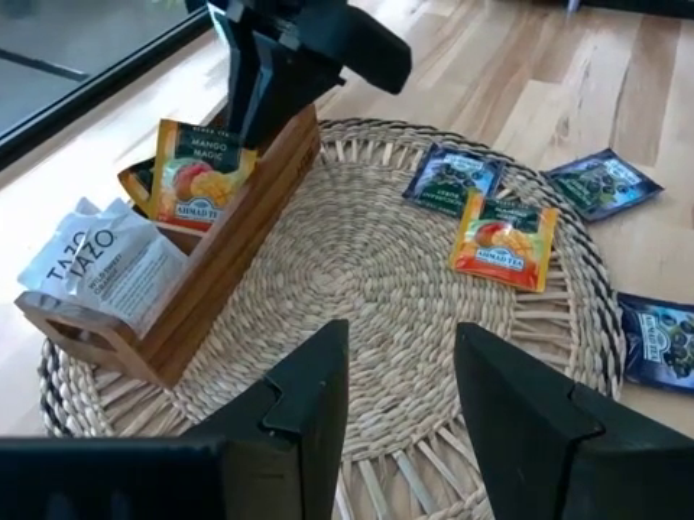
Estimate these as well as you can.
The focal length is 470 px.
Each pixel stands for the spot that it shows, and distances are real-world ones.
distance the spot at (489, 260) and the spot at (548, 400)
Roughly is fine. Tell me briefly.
Around 27 centimetres, point to point.

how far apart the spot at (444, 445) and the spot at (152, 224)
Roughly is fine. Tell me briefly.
Just about 22 centimetres.

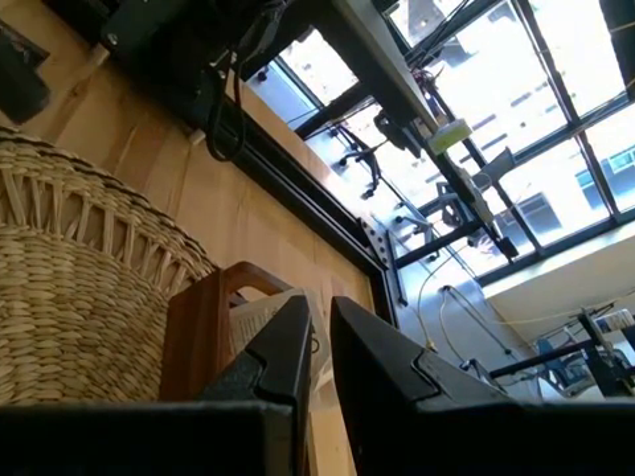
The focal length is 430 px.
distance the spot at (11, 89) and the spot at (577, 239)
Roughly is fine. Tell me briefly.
Around 487 centimetres, point to point.

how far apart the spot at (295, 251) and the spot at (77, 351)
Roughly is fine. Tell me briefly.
Just about 28 centimetres.

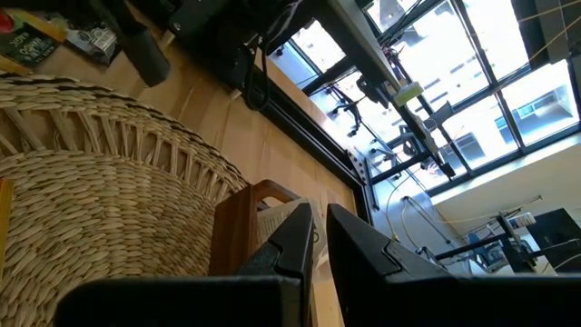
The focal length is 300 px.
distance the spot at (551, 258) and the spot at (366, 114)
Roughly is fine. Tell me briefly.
Around 237 centimetres, point to point.

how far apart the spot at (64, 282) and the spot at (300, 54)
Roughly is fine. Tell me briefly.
Just about 313 centimetres.

